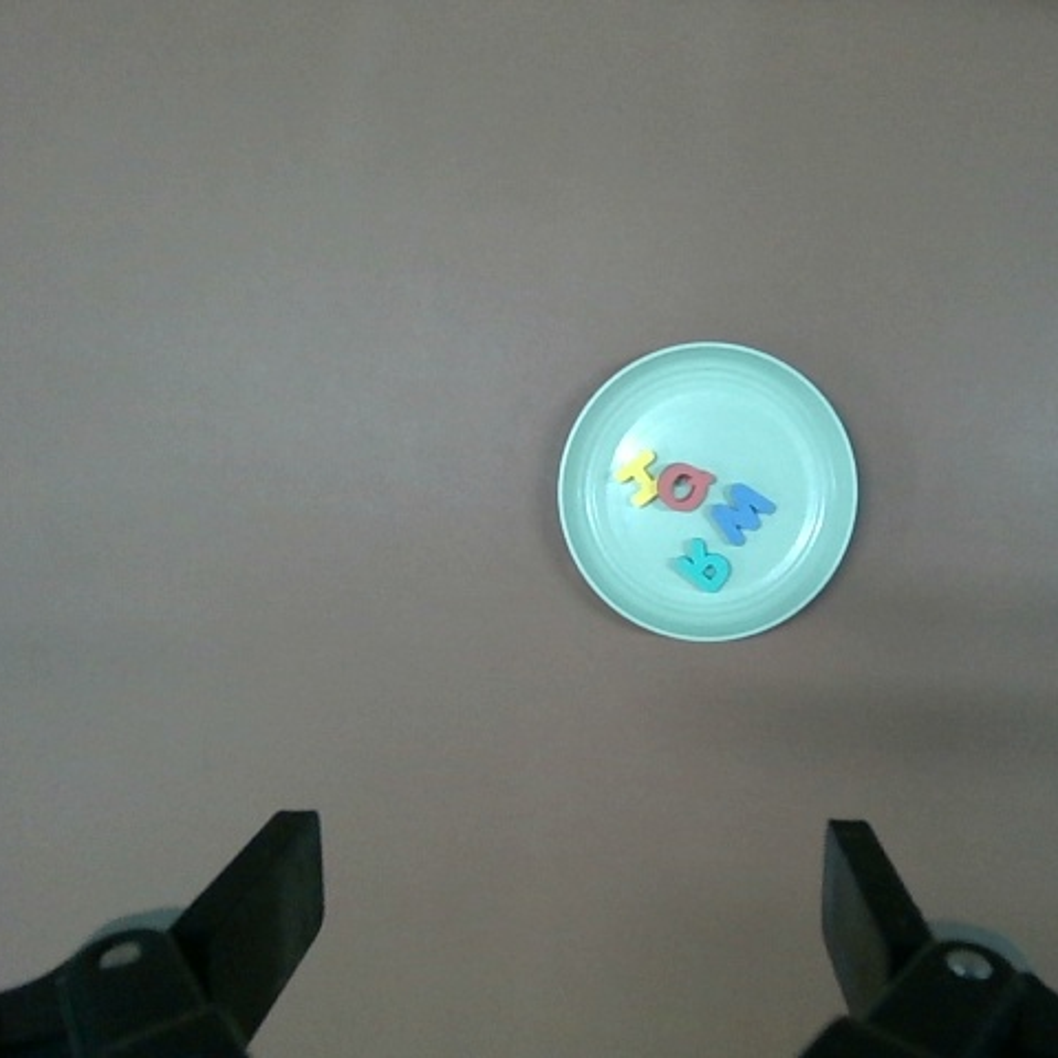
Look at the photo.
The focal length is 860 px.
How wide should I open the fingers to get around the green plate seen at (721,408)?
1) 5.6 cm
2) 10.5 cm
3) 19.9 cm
3
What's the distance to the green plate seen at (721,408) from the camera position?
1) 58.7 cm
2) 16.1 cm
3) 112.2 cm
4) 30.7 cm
1
